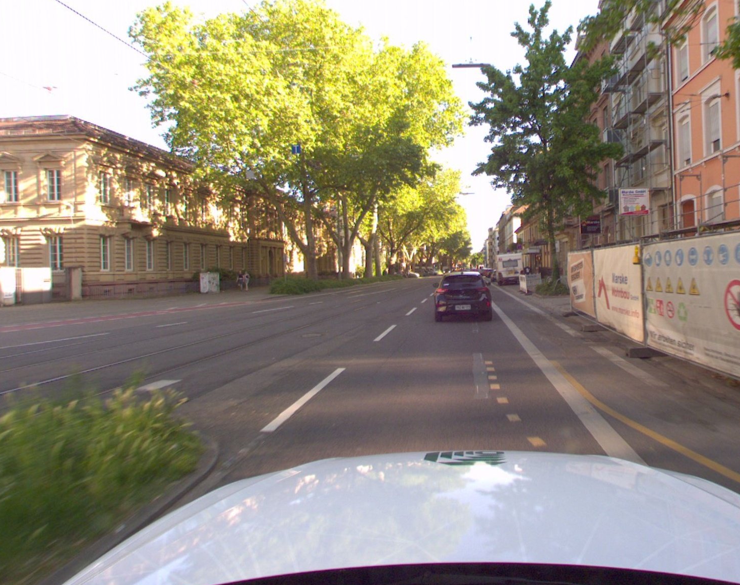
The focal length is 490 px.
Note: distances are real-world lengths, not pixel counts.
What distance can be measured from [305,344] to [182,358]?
2.26 metres

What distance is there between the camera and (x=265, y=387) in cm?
707

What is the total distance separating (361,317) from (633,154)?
15.2 m

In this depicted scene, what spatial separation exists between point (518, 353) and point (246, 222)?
49.6 m

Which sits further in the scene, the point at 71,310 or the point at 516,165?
the point at 71,310

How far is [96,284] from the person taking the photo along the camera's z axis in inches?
1358

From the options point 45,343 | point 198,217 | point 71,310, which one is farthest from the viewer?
point 198,217

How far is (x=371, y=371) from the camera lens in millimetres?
7624

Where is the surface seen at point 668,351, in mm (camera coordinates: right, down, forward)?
(4720, 935, 7056)

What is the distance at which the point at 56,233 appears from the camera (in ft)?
112

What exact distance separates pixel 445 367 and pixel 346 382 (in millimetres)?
1592

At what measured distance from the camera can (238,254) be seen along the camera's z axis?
53.2 meters

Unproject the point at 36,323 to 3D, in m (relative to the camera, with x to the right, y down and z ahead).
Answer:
(-12.24, 1.07, 21.23)

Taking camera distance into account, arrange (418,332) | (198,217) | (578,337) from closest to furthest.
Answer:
(578,337) < (418,332) < (198,217)

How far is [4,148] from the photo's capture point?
3458 cm

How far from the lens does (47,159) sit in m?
33.9

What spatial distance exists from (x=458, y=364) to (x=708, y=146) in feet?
48.4

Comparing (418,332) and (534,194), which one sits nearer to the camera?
(418,332)

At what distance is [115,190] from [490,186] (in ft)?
83.7

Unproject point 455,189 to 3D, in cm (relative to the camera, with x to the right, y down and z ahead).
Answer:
(1342, -1540, 7284)

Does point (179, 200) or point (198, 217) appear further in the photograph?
point (198, 217)

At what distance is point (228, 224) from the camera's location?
5203 centimetres

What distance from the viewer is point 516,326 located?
12.5 metres
